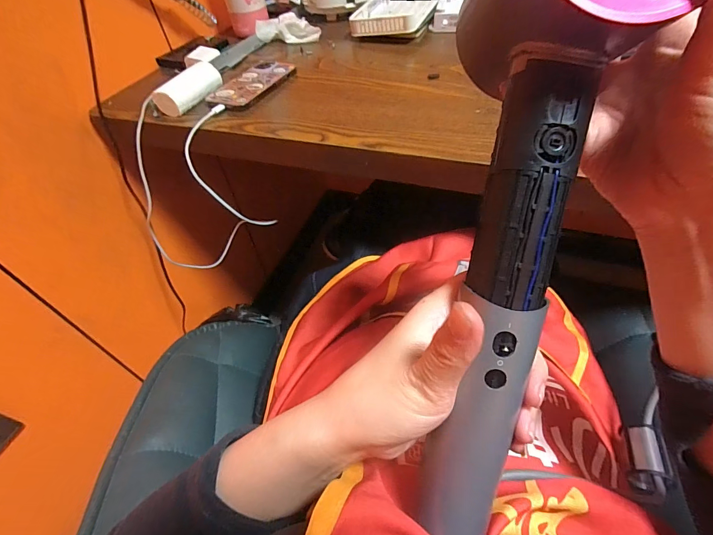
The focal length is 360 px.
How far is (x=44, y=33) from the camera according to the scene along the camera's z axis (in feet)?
1.446

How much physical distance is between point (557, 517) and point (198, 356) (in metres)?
0.410

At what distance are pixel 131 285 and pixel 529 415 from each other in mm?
680

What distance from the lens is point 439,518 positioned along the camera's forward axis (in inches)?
6.93

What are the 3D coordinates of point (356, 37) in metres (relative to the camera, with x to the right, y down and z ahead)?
(0.001, -0.415, 0.645)

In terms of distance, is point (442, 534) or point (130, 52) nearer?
point (442, 534)

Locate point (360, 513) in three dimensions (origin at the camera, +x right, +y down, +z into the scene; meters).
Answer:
(0.002, 0.109, 0.162)

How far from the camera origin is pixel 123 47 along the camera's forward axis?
52.9 cm

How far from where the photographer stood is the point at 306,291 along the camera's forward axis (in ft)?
1.775

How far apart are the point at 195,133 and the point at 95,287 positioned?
32.3 cm

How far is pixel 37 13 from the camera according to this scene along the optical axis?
0.430 metres

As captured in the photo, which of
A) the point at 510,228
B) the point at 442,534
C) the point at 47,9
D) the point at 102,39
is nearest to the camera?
the point at 510,228

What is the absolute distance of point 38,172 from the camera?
46.9 cm

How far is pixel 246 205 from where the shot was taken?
2.982ft

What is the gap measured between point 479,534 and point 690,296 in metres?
0.147

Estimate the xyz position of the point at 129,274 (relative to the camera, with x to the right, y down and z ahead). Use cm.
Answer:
(-39.9, 1.1, 64.0)

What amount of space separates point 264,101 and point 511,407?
18.92 inches

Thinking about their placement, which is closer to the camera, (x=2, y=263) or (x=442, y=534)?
(x=442, y=534)

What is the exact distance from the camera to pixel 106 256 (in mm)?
588

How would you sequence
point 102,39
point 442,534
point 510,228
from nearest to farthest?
point 510,228 → point 442,534 → point 102,39

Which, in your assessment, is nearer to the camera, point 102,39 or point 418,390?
point 418,390

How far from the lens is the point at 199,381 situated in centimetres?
44.4

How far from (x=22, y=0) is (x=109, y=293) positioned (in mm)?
404
